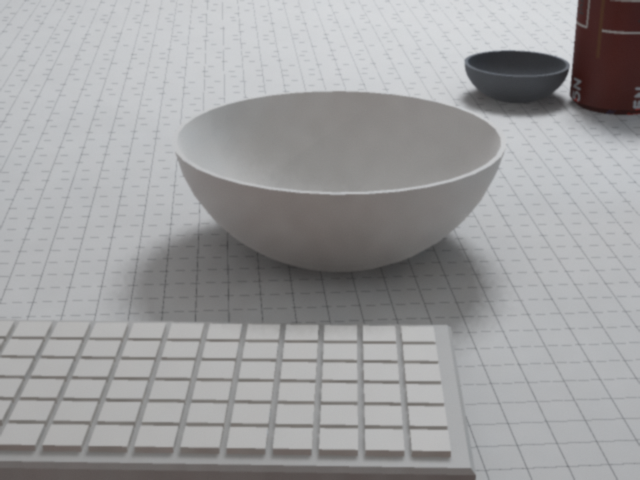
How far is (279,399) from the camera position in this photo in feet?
1.701

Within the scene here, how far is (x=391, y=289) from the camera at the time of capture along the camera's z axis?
662mm

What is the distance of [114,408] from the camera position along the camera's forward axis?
511 millimetres

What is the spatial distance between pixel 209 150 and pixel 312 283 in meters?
0.124

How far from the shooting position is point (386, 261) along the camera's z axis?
2.173 feet

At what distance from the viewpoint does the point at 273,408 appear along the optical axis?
517mm

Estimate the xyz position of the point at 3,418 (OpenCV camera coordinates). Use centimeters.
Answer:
(-13.6, 7.7, 50.5)

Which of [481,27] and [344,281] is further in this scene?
[481,27]

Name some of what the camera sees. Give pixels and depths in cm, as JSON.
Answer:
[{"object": "keyboard", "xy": [230, 401], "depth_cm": 52.3}]

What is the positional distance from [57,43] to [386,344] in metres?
0.740

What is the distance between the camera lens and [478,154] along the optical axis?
72.3 centimetres

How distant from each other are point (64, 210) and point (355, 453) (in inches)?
14.10

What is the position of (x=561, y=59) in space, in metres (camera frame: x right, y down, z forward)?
(0.209, -0.156, 1.019)

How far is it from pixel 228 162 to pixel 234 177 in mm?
10

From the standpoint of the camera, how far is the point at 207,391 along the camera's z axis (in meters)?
0.525

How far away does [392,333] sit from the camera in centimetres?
57.6

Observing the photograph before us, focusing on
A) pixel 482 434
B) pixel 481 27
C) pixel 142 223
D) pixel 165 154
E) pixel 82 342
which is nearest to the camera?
pixel 482 434

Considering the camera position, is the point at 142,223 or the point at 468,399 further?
the point at 142,223
